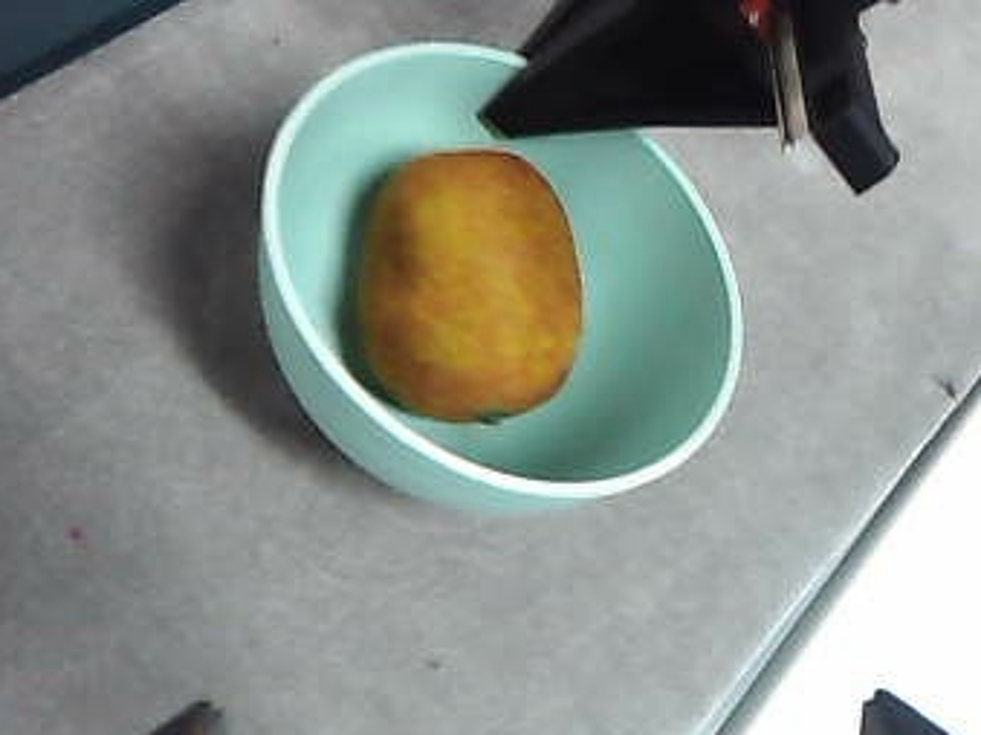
Looking at the picture, what's the actual width of the orange-brown fruit? (in cm) Tell me briefly.
Just about 6.0 cm.

